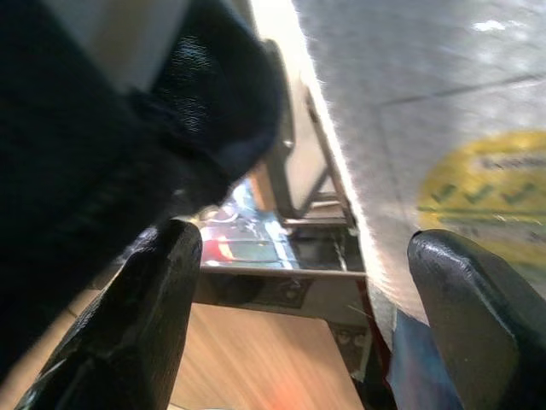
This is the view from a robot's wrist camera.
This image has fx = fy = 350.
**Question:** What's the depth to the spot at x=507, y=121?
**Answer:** Roughly 0.120 meters.

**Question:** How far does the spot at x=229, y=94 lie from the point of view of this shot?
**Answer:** Roughly 0.100 meters.

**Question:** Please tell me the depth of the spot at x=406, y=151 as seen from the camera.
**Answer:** Roughly 0.148 meters.

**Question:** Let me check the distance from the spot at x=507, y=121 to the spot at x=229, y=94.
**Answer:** Roughly 0.096 meters.

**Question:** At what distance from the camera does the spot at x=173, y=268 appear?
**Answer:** Roughly 0.073 meters.

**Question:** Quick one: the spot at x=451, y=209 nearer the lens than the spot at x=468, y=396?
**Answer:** No.

